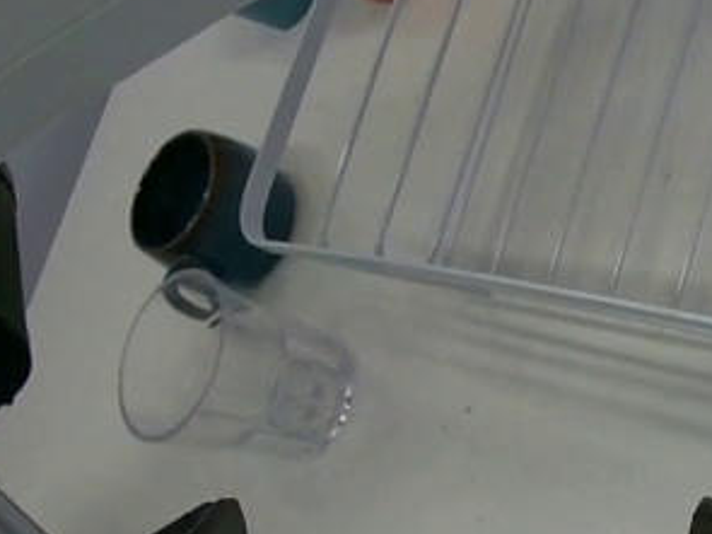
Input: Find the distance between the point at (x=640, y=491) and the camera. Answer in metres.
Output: The depth is 0.346 m.
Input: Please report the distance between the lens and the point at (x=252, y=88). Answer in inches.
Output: Roughly 25.7 in.
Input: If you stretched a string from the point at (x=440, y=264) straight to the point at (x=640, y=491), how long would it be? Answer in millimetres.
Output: Roughly 163 mm.
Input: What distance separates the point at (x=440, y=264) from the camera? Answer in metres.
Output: Depth: 0.468 m.
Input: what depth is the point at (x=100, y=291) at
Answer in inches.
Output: Maybe 28.2 in.
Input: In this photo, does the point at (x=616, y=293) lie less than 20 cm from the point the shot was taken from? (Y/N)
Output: N
